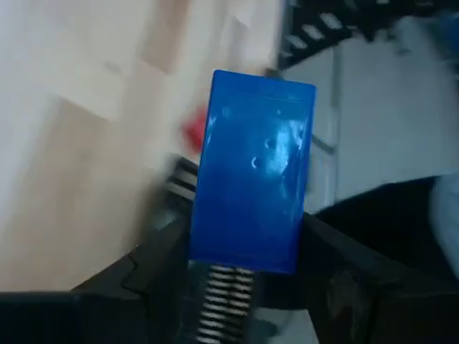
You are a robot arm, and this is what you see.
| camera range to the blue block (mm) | 102 |
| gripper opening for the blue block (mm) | 35 |
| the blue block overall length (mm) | 64 |
